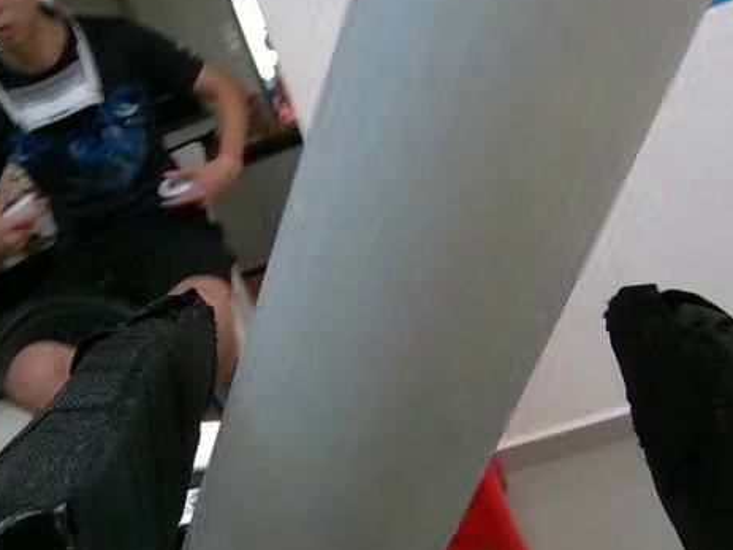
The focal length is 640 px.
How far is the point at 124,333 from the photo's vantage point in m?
0.086

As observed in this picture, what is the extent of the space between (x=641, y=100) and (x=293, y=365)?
53mm

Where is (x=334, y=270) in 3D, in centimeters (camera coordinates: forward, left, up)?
(7.7, 0.4, 0.1)

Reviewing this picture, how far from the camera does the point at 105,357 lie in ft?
0.260

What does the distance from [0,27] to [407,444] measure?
1165 millimetres

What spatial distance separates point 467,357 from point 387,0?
43mm

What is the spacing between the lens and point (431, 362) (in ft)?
0.258

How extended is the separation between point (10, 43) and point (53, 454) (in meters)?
1.208

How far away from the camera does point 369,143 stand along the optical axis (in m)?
0.073

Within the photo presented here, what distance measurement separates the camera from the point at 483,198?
0.233 ft

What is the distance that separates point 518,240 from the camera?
0.246 ft

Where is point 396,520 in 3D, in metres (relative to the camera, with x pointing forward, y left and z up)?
(0.089, -0.004, -0.034)

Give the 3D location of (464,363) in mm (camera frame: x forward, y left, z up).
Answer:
(80, -12, -11)

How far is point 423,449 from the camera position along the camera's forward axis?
0.277ft

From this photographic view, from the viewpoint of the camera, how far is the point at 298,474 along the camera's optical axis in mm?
85

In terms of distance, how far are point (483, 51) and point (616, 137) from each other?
20 mm

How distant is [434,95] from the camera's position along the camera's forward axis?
68 millimetres
